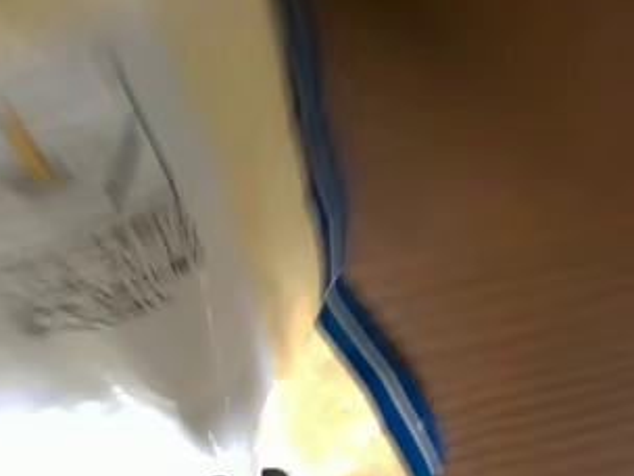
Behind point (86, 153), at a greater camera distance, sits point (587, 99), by 30 millimetres.
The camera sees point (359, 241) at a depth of 145 millimetres.
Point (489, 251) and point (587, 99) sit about 37 millimetres from each other.
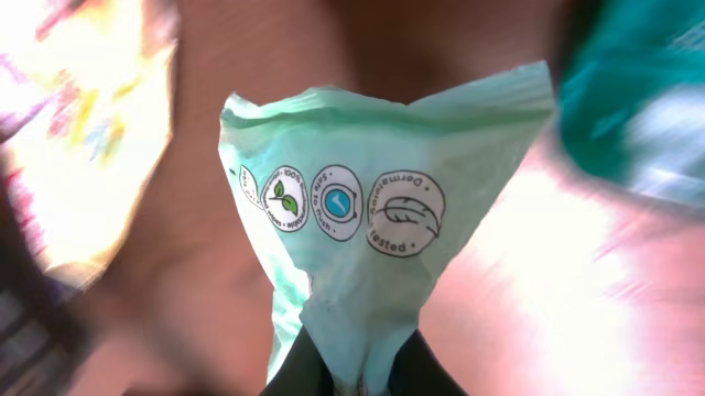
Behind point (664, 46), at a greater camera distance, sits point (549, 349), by 71 millimetres.
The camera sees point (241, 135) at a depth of 95 millimetres.
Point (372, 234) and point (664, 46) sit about 109 millimetres from each other.
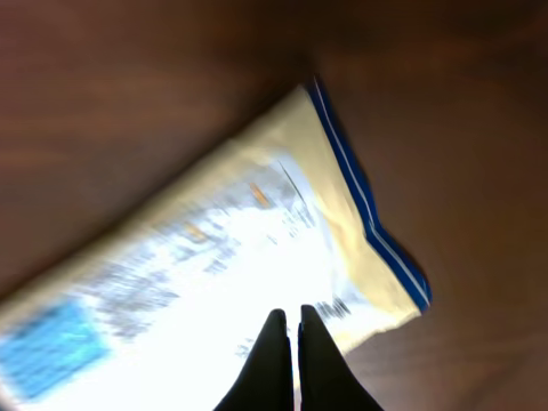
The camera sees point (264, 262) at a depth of 204 millimetres.
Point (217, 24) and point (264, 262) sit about 124 millimetres from each other.
